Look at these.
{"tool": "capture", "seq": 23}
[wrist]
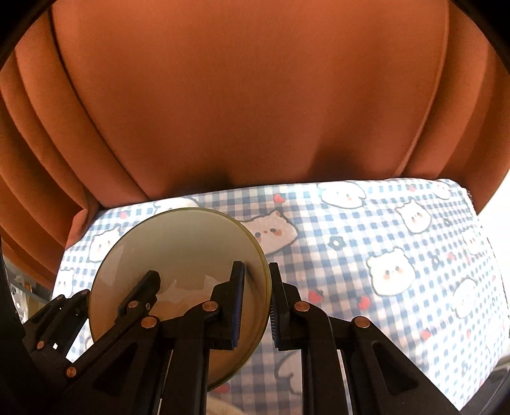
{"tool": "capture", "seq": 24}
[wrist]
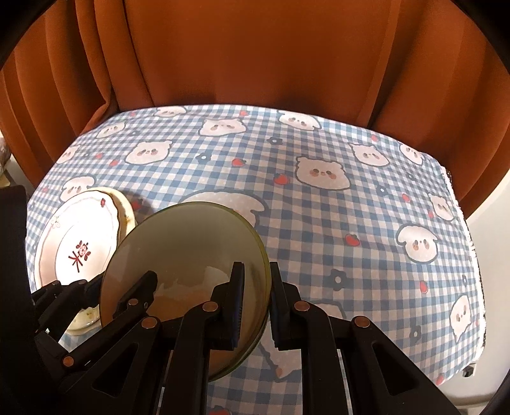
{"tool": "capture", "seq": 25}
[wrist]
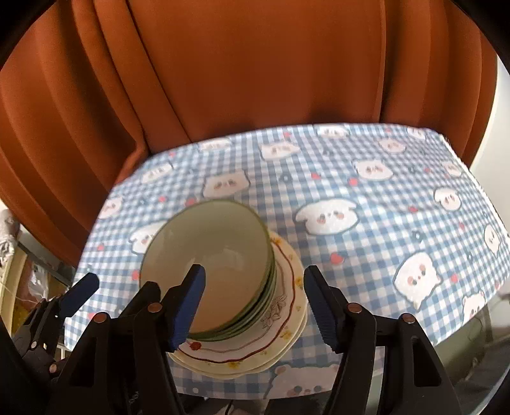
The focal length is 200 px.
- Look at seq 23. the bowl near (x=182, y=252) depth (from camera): 131 mm
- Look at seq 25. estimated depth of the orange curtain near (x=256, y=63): 357 mm
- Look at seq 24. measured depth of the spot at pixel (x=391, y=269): 221 mm
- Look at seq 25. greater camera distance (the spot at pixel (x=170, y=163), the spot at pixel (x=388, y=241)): the spot at pixel (x=170, y=163)
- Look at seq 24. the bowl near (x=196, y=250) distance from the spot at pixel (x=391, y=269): 257 mm
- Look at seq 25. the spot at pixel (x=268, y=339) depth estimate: 170 mm
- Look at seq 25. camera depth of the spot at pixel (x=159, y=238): 181 mm
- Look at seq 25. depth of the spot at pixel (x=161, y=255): 176 mm
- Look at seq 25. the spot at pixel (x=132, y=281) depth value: 284 mm
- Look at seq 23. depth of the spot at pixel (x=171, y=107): 229 mm
